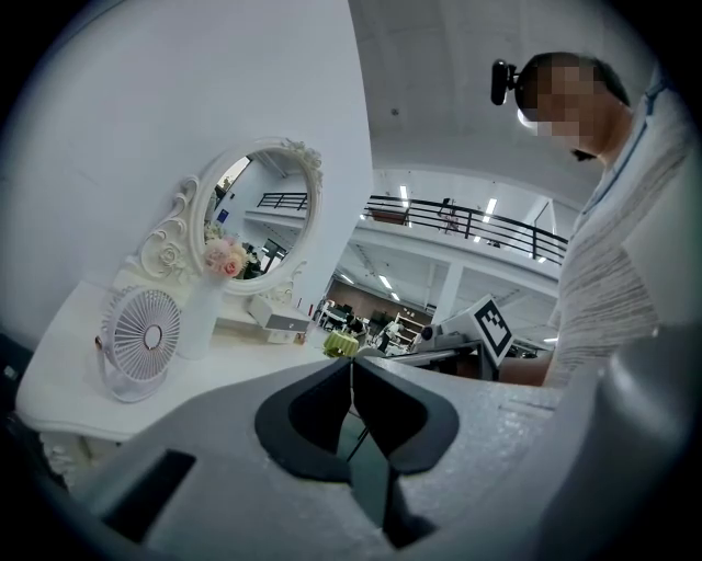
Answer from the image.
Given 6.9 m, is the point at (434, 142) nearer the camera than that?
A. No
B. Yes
B
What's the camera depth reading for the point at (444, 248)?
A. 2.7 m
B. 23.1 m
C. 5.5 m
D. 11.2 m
A
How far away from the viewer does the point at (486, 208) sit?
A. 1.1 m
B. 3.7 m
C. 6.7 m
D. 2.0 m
B
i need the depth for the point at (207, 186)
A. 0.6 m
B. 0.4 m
B
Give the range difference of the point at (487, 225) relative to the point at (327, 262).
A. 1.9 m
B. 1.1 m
A
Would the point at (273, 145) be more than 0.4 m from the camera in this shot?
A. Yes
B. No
A
